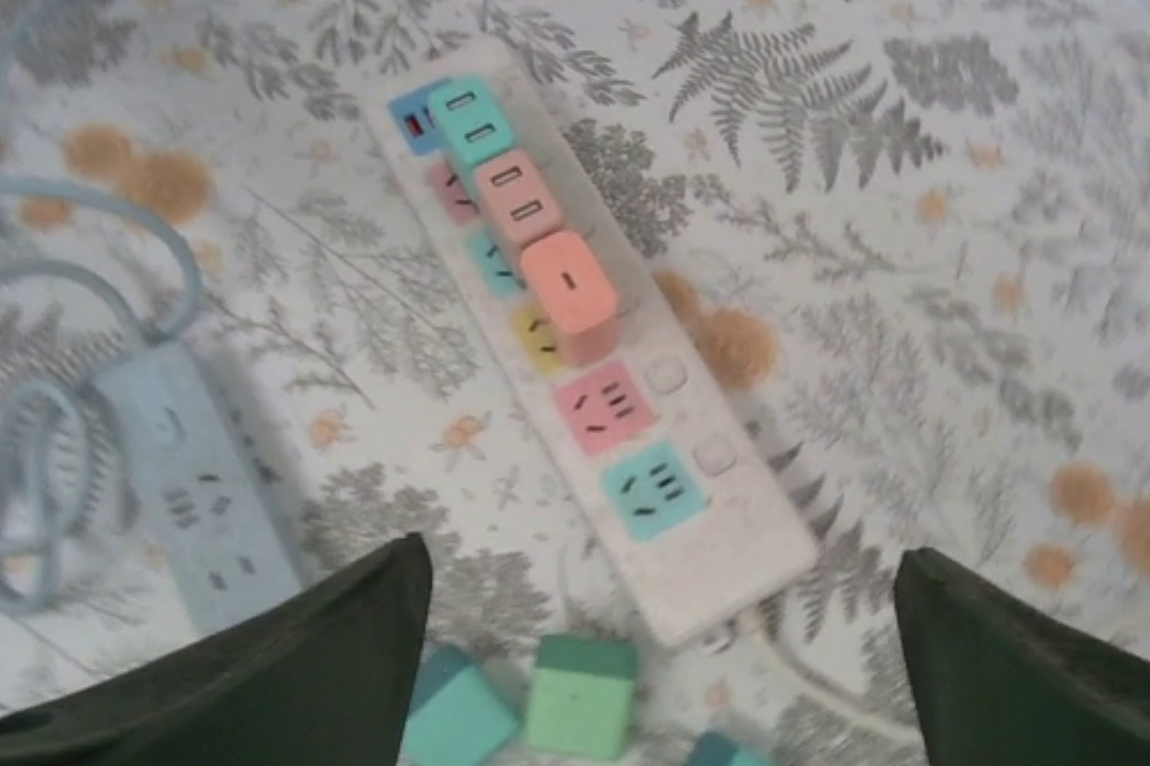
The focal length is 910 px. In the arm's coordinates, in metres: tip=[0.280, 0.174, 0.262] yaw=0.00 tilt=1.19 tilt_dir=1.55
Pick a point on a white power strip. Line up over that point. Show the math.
White power strip: pixel (695, 521)
Where the gripper would land: (640, 678)
Error right in the image ~ 0.022 m
Error up in the image ~ 0.062 m
Image right, in the arm's axes = (cos(yaw), sin(yaw)) = (cos(0.00), sin(0.00)) = (1.000, 0.000)
Image up, in the arm's axes = (-sin(yaw), cos(yaw)) = (0.000, 1.000)
Move = error right * image right + error up * image up = 0.022 * (1.000, 0.000) + 0.062 * (0.000, 1.000) = (0.022, 0.062) m
Target = tip + move = (0.280, 0.174) + (0.022, 0.062) = (0.302, 0.236) m
Length of the move = sqrt(0.022**2 + 0.062**2) = 0.066 m
Lined up to begin with (within 0.02 m)? 0.066 >= 0.02, so no
